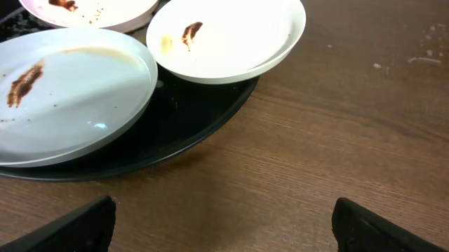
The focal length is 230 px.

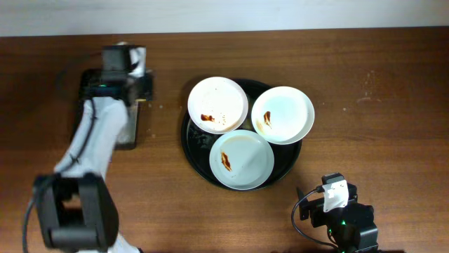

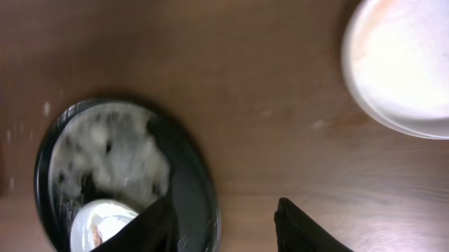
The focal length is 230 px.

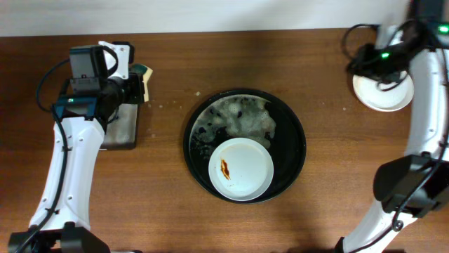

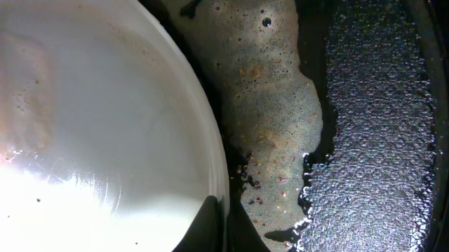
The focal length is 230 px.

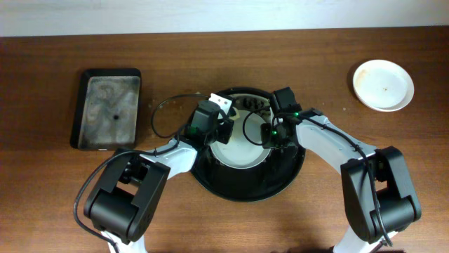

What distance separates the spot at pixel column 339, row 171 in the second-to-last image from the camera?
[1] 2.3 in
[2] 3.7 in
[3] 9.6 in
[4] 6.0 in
2
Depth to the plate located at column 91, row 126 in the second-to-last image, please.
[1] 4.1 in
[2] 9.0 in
1
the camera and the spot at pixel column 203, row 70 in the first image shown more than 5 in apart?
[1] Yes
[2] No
1
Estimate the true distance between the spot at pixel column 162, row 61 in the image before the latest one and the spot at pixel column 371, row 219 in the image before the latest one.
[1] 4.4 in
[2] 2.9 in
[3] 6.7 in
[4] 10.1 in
1
